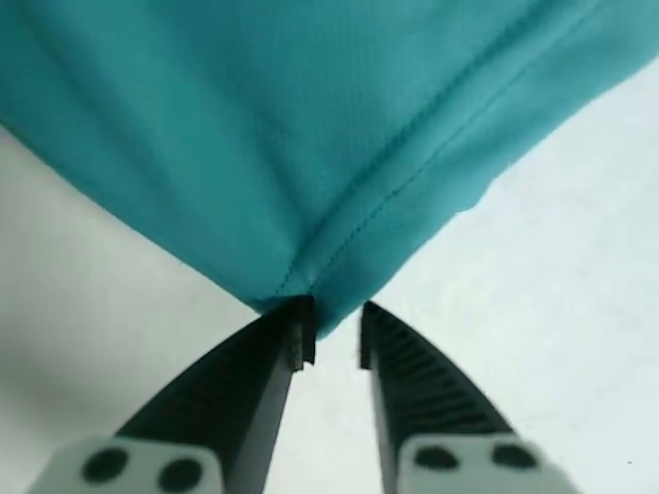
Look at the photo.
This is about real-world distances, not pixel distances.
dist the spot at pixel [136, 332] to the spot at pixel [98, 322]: 1.2 cm
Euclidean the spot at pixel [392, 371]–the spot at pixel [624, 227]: 8.1 cm
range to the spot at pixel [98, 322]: 14.3 cm
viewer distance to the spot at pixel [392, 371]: 10.2 cm
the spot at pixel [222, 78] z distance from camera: 11.7 cm
